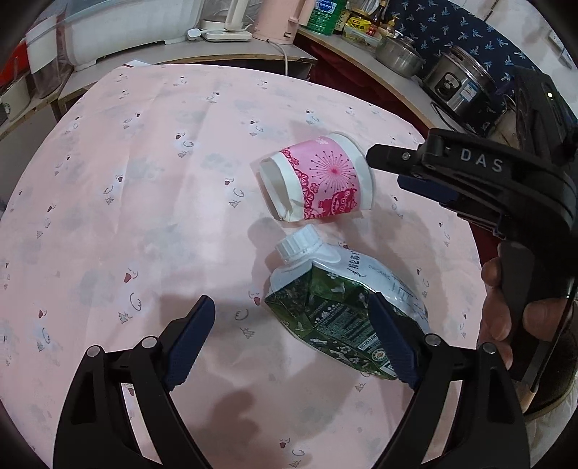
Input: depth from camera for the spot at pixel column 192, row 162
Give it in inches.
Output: It's about 7 inches away.
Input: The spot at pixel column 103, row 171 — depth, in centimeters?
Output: Estimated at 15 centimeters.
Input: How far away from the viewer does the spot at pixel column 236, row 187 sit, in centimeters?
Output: It's roughly 18 centimeters from the lens.
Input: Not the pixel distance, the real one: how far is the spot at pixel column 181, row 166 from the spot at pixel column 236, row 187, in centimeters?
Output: Around 6 centimeters.
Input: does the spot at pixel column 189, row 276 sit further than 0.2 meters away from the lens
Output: no
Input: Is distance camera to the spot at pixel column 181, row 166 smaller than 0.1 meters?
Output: no
